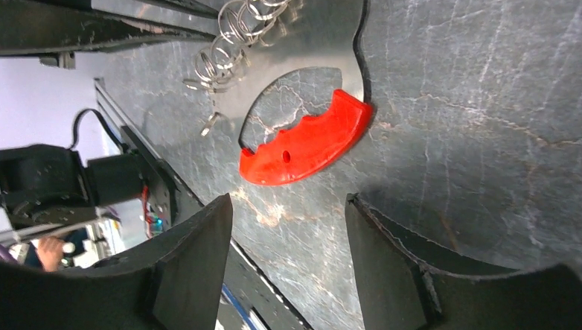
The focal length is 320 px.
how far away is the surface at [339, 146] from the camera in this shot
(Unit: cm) 14.5 centimetres
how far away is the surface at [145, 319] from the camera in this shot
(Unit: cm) 6.3 centimetres
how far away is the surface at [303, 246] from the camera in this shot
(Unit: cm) 19.2 centimetres
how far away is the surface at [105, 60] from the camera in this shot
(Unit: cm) 51.7 centimetres
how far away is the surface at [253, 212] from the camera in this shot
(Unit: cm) 23.2 centimetres
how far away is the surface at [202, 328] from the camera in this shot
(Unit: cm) 10.1 centimetres
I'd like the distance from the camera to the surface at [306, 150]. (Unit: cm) 16.4 centimetres
